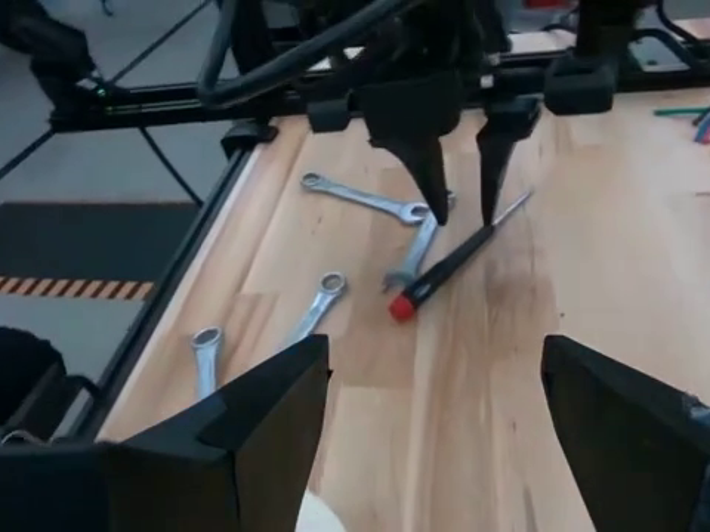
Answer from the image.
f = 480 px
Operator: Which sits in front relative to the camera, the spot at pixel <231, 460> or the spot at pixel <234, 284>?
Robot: spot at pixel <231, 460>
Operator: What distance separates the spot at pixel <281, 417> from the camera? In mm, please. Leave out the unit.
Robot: 73
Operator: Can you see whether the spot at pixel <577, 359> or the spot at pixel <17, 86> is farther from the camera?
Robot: spot at pixel <17, 86>
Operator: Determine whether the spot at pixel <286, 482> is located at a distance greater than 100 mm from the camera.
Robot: no
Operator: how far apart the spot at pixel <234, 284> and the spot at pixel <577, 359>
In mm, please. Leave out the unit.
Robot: 305
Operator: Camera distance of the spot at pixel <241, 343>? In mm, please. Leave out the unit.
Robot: 320
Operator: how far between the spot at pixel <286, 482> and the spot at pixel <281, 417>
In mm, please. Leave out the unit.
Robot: 12
